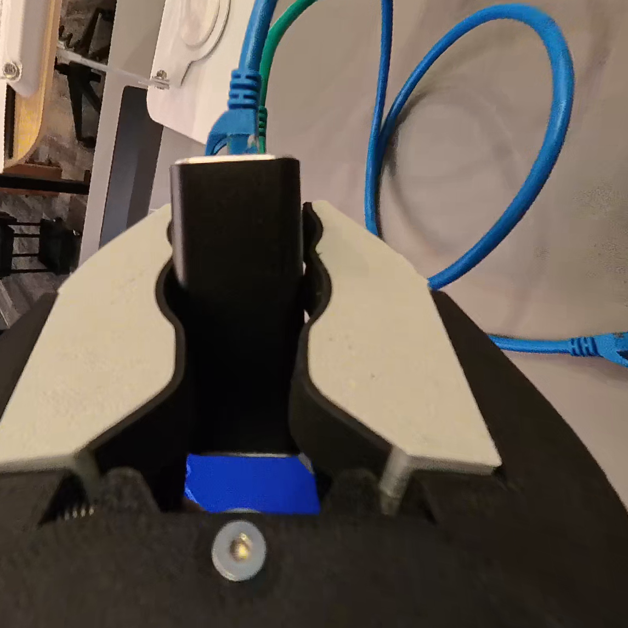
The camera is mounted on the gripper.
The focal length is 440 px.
The z-distance from the camera to the surface at column 24, row 239 is 2978 millimetres.
Checking the surface at column 215, row 137 against the surface at column 475, row 294, the one with less depth is the surface at column 215, row 137.
The surface at column 368, row 449 sits 70 millimetres from the camera.
The Euclidean distance from the surface at column 45, row 57 to the surface at column 454, row 411 measures 344 millimetres.
The estimated distance from the surface at column 215, row 137 to the surface at column 162, row 176 is 390 millimetres.
